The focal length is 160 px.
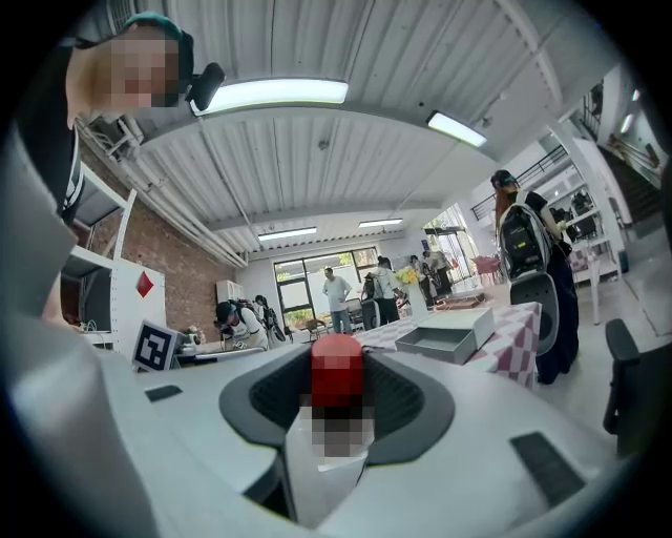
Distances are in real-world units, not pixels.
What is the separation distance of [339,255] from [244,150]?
12.680ft

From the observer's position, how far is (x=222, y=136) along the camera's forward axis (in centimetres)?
123.6

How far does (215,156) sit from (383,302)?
2.715 m

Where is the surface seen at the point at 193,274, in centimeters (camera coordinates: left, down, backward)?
(257.3, 18.2, -228.5)

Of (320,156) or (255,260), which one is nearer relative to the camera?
(320,156)

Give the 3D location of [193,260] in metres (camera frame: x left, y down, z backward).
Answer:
(2.637, -0.085, -2.344)

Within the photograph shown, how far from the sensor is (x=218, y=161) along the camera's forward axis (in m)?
1.408

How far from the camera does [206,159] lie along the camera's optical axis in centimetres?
141.6

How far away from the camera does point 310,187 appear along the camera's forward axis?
2.545 metres

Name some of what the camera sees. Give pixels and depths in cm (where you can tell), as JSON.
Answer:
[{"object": "box", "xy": [446, 342], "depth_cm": 44.7}, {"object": "red cap", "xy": [338, 380]}]

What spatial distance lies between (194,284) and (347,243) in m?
4.138

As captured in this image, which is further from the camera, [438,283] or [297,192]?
[438,283]

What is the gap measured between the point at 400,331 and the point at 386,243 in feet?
15.298

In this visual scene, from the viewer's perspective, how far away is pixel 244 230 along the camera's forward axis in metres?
3.305

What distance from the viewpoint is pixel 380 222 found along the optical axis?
366.3 cm

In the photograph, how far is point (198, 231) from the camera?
2.188m

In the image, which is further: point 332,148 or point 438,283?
point 438,283

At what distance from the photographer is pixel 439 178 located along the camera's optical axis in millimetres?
2855
